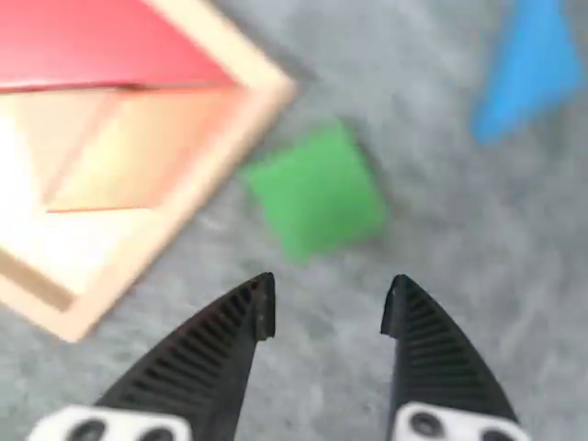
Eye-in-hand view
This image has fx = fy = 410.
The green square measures 4.0 centimetres across.
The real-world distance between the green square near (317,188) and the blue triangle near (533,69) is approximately 7.3 centimetres.
